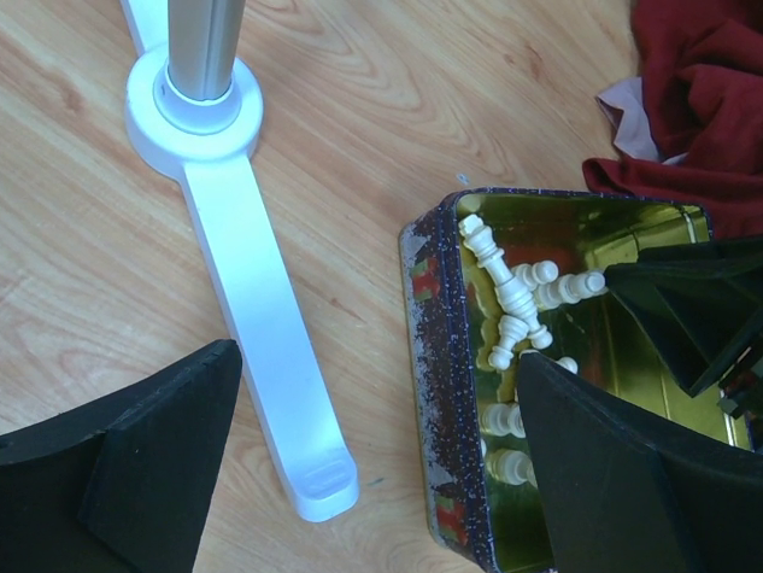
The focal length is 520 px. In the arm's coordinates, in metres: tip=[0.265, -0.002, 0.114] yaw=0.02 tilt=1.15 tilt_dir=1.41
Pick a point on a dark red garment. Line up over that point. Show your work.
Dark red garment: pixel (762, 69)
Spot straight below the gripper: (303, 380)
Error right in the image: about 0.257 m
Error up in the image: about 0.192 m
Image right, in the arm's axes = (cos(yaw), sin(yaw)) = (cos(0.02), sin(0.02)) = (1.000, 0.020)
Image up, in the arm's axes = (-sin(yaw), cos(yaw)) = (-0.020, 1.000)
Move = error right * image right + error up * image up = 0.257 * (1.000, 0.020) + 0.192 * (-0.020, 1.000) = (0.253, 0.197) m
New position = tip + move = (0.265, -0.002) + (0.253, 0.197) = (0.518, 0.195) m
Distance to move = sqrt(0.253^2 + 0.197^2) = 0.321 m
Lined up before the move (within 0.02 m)? 0.321 >= 0.02, so no
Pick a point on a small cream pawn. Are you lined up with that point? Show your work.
Small cream pawn: pixel (514, 328)
Spot straight below the gripper: (303, 380)
Error right in the image: about 0.112 m
Error up in the image: about 0.033 m
Image right, in the arm's axes = (cos(yaw), sin(yaw)) = (cos(0.02), sin(0.02)) = (1.000, 0.020)
Image up, in the arm's axes = (-sin(yaw), cos(yaw)) = (-0.020, 1.000)
Move = error right * image right + error up * image up = 0.112 * (1.000, 0.020) + 0.033 * (-0.020, 1.000) = (0.111, 0.035) m
New position = tip + move = (0.265, -0.002) + (0.111, 0.035) = (0.376, 0.033) m
Distance to move = sqrt(0.111^2 + 0.035^2) = 0.116 m
Lined up (within 0.02 m)? 0.116 >= 0.02, so no
